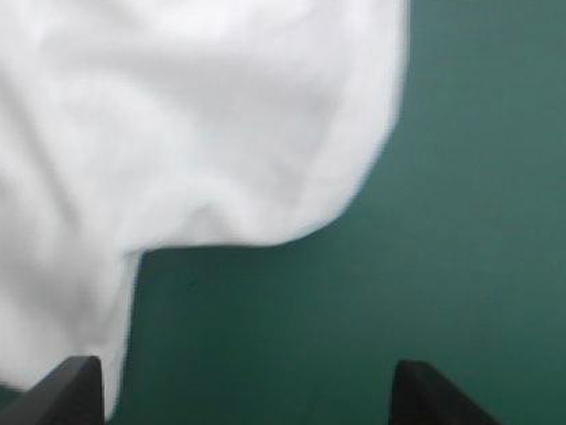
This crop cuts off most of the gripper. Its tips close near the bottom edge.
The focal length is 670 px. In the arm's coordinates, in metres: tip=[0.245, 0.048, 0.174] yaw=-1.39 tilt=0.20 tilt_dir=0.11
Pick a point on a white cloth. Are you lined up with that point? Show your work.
White cloth: at (38, 112)
Spot straight below the gripper: (240, 283)
Gap right in the picture ~ -0.058 m
Gap up in the picture ~ 0.053 m
Picture right, in the arm's axes = (cos(yaw), sin(yaw)) = (cos(-1.39), sin(-1.39)) = (0.180, -0.984)
Picture up, in the arm's axes = (-sin(yaw), cos(yaw)) = (0.984, 0.180)
Move = gap right * picture right + gap up * picture up = -0.058 * (0.180, -0.984) + 0.053 * (0.984, 0.180) = (0.042, 0.067) m
Target = tip + move = (0.245, 0.048) + (0.042, 0.067) = (0.287, 0.115) m
Distance to move = sqrt(0.042**2 + 0.067**2) = 0.079 m
Lined up (within 0.02 m)? 0.079 >= 0.02, so no
